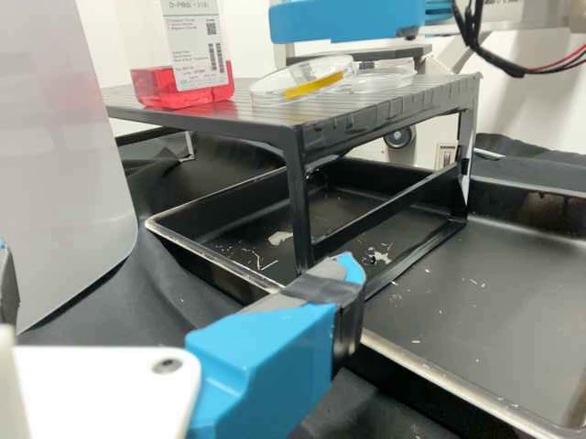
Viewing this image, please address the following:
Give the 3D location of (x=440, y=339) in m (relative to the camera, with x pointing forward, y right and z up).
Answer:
(0.307, 0.111, -0.088)

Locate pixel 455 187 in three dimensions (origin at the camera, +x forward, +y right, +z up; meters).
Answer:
(0.466, 0.186, 0.038)

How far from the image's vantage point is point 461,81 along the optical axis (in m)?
0.381

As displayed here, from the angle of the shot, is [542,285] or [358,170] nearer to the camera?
[542,285]

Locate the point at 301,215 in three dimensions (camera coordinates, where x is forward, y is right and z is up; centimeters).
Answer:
(27.2, 0.7, 0.4)

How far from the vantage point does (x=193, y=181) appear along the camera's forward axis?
733 mm

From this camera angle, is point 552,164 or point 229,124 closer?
point 229,124

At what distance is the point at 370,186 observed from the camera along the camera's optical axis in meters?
0.578

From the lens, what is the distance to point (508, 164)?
63.8cm

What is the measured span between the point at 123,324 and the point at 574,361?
1.127ft

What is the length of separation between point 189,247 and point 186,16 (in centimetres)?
20.4

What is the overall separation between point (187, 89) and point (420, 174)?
1.005ft

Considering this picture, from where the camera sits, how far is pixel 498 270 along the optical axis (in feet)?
1.245

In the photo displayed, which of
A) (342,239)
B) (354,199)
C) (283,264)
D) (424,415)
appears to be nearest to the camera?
(424,415)

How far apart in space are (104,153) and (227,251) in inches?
6.33

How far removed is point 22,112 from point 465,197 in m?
0.434

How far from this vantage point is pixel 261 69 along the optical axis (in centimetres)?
105.7

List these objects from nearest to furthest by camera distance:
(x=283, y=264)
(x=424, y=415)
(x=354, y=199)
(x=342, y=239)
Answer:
(x=424, y=415), (x=342, y=239), (x=283, y=264), (x=354, y=199)

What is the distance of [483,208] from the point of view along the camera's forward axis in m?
0.467

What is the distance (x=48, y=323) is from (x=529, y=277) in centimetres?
42.8

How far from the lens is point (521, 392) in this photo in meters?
0.259

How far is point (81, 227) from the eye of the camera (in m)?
0.395

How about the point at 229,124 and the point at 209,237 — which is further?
the point at 209,237
